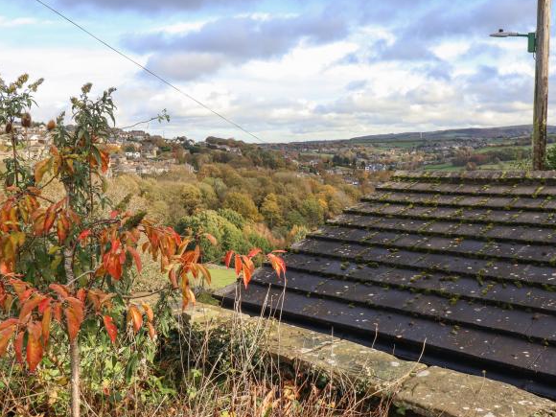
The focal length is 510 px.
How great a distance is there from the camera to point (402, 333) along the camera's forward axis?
3.55 m

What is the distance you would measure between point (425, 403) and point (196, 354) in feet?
6.02

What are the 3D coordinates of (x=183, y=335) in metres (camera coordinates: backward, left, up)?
(-3.77, 0.69, -0.93)

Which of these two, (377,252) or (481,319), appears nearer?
(481,319)

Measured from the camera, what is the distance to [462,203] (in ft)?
17.2

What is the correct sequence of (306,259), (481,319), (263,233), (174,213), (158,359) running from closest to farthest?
(481,319) → (158,359) → (306,259) → (174,213) → (263,233)

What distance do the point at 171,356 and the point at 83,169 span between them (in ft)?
6.02

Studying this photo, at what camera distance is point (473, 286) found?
381cm

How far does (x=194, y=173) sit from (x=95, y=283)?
153 feet

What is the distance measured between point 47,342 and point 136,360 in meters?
0.65

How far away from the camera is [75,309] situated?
7.25 feet

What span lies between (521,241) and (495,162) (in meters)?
13.8

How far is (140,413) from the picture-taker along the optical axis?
3215 millimetres

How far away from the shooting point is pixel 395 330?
11.8 ft

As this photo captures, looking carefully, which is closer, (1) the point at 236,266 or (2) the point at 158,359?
(1) the point at 236,266

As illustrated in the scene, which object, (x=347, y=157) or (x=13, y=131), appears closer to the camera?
(x=13, y=131)

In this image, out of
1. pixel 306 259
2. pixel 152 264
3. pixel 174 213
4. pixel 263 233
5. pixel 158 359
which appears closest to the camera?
pixel 158 359

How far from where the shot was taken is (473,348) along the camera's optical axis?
10.5ft

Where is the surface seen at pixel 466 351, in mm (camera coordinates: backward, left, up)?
(-3189, -1196, -906)

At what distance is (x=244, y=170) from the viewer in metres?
51.9

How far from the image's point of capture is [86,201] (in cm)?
315

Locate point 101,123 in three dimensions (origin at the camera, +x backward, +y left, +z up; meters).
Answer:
(-2.96, 1.02, 0.49)

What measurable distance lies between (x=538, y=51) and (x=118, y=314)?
8365 millimetres
